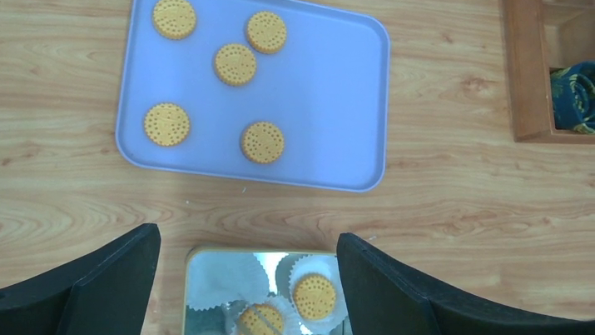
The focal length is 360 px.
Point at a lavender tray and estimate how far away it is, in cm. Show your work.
Position in the image: (323, 97)
Endpoints: (123, 70), (388, 100)
Span in pixels = sqrt((388 - 123)^2 + (100 - 70)^2) = 267 px
Real span ≈ 31.4 cm
Distance from the camera = focal length * real span / span in pixels = 360 * 31.4 / 267 = 42.3 cm
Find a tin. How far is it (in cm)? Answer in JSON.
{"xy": [185, 322], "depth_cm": 36.3}
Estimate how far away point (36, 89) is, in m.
0.374
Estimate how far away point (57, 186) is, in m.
0.370
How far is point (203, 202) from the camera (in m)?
0.397
